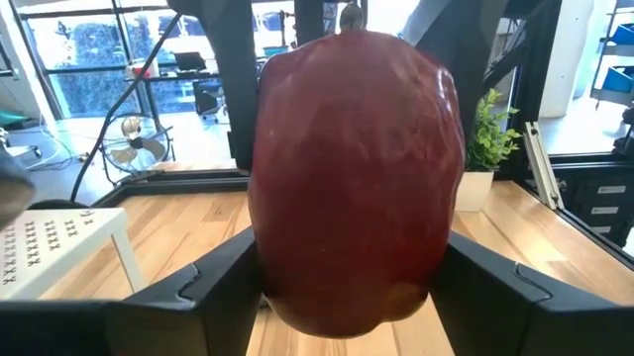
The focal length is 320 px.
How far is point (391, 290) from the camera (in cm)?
8.0
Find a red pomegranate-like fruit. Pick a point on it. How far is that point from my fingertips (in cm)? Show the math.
Where the fingertips would meet: at (348, 237), depth ≈ 11.0 cm
Red pomegranate-like fruit: at (360, 149), depth ≈ 6.9 cm
Forward = object depth - fingertip depth = 6.9 - 11.0 = -4.1 cm
Right of the fingertips ≈ -0.1 cm
Down from the fingertips ≈ -2.6 cm
Straight-line distance = sqrt(forward^2 + right^2 + down^2) = sqrt((-4.1)^2 + (-0.1)^2 + (-2.6)^2) = 4.9 cm
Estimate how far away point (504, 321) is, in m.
0.065
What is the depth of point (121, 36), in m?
3.544
